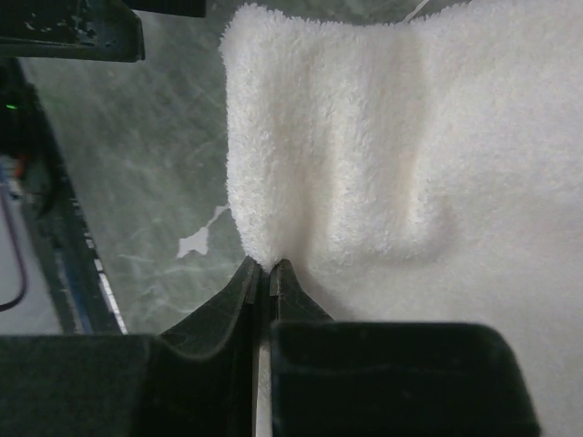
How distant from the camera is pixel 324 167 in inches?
5.45

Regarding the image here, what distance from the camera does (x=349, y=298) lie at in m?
0.158

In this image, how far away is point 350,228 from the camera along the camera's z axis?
14.1 cm

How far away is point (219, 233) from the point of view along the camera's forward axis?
0.233 metres

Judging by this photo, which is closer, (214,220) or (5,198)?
(214,220)

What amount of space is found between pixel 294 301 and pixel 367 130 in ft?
0.217

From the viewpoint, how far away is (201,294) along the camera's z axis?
0.821ft

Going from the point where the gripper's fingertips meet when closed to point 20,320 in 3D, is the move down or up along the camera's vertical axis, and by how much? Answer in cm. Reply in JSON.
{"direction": "down", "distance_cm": 10.5}

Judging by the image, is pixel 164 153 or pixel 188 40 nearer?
pixel 188 40

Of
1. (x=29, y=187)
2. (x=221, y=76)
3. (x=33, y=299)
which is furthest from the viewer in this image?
(x=33, y=299)

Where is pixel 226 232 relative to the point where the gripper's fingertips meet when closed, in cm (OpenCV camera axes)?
(-3.0, -1.0, 8.0)

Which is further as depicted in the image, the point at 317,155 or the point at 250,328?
the point at 317,155

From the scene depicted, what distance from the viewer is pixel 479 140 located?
12.5 centimetres

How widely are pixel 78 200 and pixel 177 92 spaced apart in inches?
6.71

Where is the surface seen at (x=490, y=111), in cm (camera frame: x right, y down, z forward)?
(6.2, -3.3, 12.3)

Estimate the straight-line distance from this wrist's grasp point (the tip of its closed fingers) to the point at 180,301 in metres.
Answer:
0.140

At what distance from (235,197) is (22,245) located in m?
0.420

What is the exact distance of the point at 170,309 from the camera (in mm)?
275

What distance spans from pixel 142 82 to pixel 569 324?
269 millimetres

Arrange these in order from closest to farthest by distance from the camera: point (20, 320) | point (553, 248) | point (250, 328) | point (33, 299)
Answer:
point (250, 328) < point (553, 248) < point (33, 299) < point (20, 320)

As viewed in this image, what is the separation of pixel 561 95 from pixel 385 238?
0.221ft

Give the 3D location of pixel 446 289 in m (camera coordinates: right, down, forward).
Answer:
(0.056, 0.026, 0.144)

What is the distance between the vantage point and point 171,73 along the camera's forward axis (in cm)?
24.5

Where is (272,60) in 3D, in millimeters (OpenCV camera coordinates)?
(-6, -49, 123)

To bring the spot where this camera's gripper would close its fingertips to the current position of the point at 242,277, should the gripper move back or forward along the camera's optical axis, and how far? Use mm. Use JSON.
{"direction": "back", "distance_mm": 34}

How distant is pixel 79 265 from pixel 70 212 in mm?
49

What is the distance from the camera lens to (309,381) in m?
0.031
